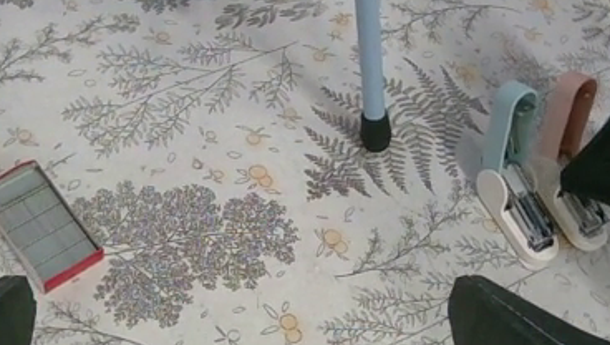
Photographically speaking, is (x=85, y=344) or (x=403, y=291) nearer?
(x=85, y=344)

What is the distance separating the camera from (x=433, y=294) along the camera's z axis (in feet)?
1.380

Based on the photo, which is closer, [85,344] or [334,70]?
[85,344]

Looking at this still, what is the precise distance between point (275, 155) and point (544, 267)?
181mm

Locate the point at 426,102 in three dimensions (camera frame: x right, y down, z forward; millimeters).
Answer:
(83, -48, 501)

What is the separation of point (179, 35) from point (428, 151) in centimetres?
18.3

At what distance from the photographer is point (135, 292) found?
1.231ft

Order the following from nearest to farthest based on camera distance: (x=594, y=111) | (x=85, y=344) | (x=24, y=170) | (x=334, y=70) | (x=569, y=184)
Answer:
(x=85, y=344), (x=24, y=170), (x=569, y=184), (x=334, y=70), (x=594, y=111)

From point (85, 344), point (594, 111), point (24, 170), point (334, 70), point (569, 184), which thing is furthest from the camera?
point (594, 111)

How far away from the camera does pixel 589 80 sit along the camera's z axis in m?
0.445

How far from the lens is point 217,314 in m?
0.380

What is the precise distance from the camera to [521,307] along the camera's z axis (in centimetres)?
12.1

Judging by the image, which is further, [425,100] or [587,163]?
[425,100]

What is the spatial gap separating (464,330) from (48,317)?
0.272 meters

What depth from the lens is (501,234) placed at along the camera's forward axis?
0.457m

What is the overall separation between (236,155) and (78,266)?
0.121 meters

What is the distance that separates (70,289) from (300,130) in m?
0.177

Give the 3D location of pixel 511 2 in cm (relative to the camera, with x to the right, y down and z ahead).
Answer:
(16.3, -13.4, 58.0)

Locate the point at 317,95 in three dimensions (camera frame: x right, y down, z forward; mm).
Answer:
(7, -51, 479)

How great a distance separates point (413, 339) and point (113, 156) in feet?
0.664

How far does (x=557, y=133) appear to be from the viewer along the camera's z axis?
1.480 feet

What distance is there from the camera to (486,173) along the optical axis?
45.5 cm

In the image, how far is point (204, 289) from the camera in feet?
1.267
